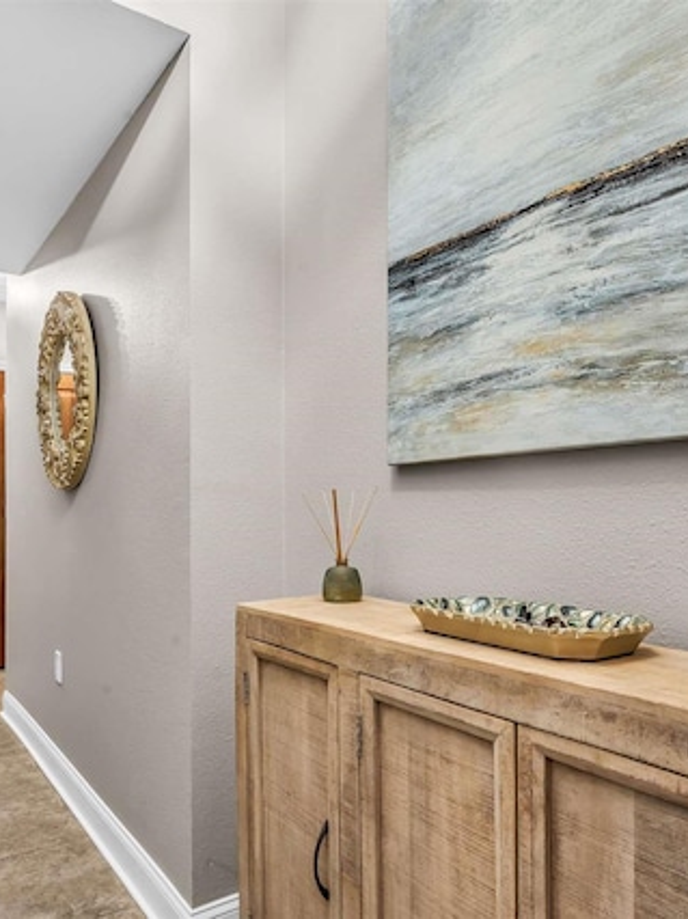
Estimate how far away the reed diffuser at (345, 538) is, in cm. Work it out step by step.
Opposite edges: (337, 488), (334, 603)
Actual size ~ 26.1 cm
Size in pixels = sqrt((337 - 334)**2 + (603 - 488)**2) = 115 px
Focal length ~ 690 px
Depth = focal length * actual size / size in pixels = 690 * 26.1 / 115 = 156.6 cm
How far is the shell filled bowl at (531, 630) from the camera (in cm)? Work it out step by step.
Opposite edges: (412, 613), (646, 639)
Actual size ~ 35.6 cm
Size in pixels = sqrt((646 - 412)**2 + (639 - 613)**2) = 235 px
Depth = focal length * actual size / size in pixels = 690 * 35.6 / 235 = 104.5 cm
